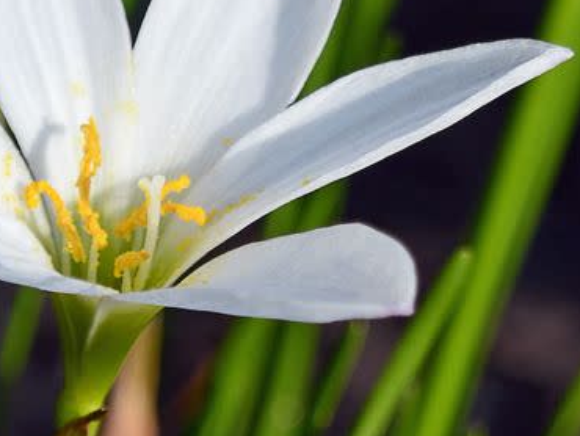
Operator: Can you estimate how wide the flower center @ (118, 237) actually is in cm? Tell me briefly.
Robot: My estimate is 1.2 cm.
